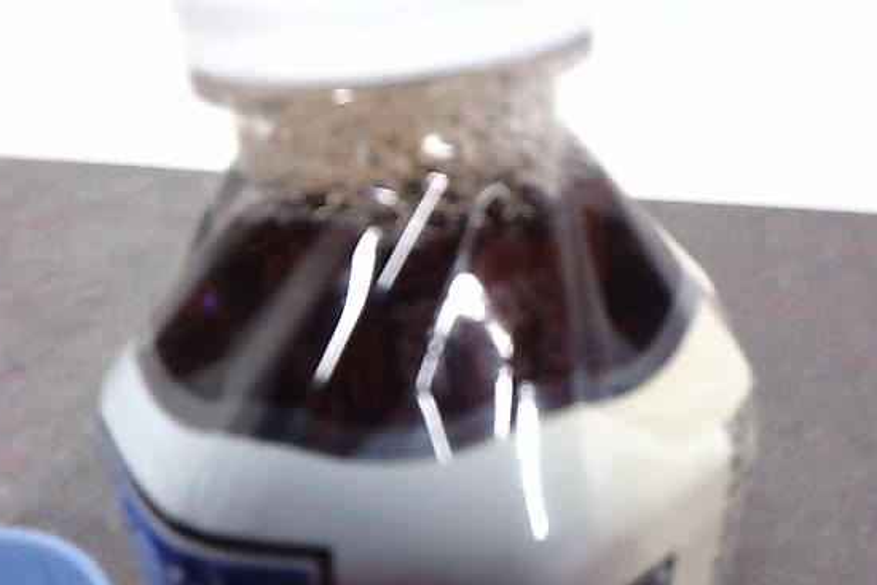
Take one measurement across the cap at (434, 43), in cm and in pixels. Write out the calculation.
True size ≈ 28.4 cm
Opposite edges: (187, 43), (573, 43)
Size in the image = 573 - 187 = 386 px
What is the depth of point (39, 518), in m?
0.300
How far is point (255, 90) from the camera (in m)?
0.388
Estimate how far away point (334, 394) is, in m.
0.159
